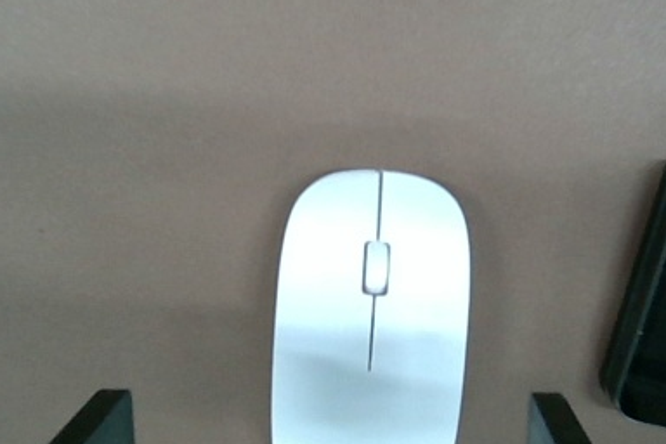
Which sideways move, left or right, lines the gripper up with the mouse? right
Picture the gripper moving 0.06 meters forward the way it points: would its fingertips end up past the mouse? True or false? true
